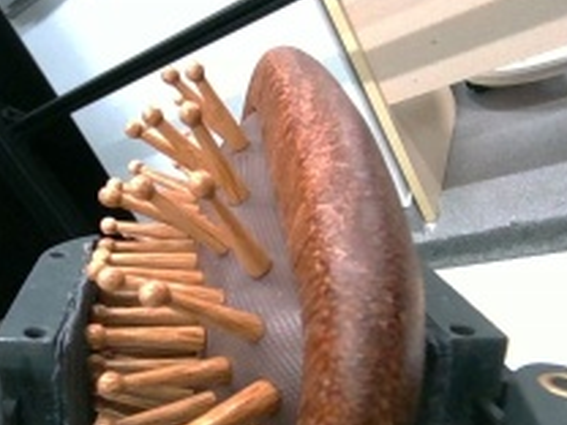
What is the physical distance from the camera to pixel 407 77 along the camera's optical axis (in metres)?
1.34

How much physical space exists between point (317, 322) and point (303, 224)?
13 mm

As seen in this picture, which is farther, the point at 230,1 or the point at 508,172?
the point at 508,172

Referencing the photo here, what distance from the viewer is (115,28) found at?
54.22 inches

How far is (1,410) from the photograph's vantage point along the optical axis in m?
0.07

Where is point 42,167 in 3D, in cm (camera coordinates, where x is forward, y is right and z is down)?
(136.4, -58.3, -11.1)

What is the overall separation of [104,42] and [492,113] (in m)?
1.08

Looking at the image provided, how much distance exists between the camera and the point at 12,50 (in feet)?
4.00

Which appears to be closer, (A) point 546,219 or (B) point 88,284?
(B) point 88,284

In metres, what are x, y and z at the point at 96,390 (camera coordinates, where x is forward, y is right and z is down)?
(0.085, -0.028, 0.027)

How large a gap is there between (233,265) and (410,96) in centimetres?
132.0

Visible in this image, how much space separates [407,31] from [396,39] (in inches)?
1.02

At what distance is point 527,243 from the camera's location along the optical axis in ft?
4.27

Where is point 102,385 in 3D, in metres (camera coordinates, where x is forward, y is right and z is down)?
(0.083, -0.027, 0.026)

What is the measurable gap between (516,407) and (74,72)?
1.55 metres

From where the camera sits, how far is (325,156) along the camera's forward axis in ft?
0.27

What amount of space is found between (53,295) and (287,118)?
45 mm

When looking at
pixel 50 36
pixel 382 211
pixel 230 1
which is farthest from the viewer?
pixel 50 36

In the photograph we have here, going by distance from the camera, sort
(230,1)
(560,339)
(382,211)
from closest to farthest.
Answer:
(382,211)
(560,339)
(230,1)

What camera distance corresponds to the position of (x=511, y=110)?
5.784ft

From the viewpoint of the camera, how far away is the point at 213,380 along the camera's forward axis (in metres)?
0.09

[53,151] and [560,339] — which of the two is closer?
[560,339]

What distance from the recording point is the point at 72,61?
1455 millimetres
